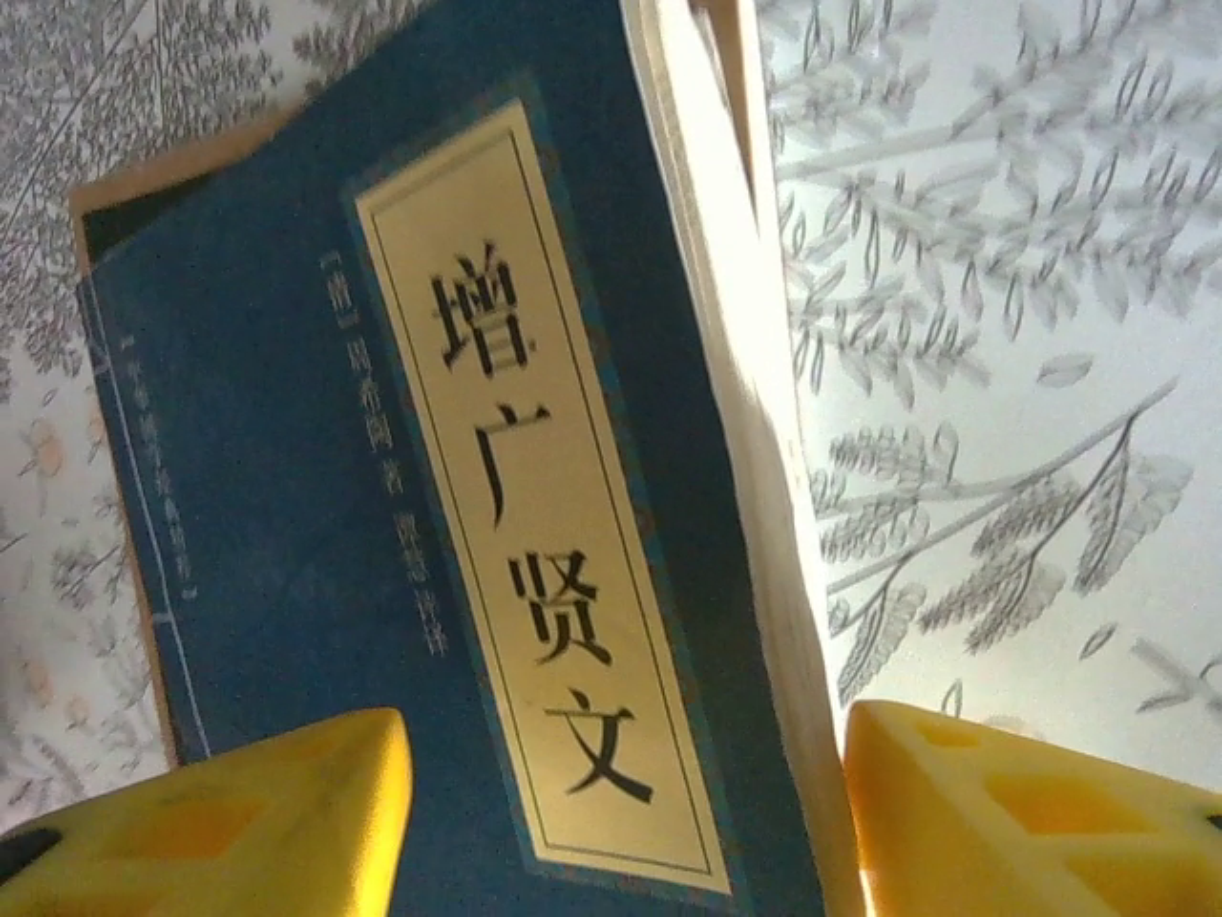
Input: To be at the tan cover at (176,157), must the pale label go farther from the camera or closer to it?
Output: Farther.
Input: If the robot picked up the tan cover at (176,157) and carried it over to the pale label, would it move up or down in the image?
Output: Down.
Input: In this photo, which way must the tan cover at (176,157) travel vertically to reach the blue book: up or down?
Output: Down.
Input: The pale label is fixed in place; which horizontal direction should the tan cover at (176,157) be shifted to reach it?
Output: Right.
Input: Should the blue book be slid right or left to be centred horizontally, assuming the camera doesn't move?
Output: Right.
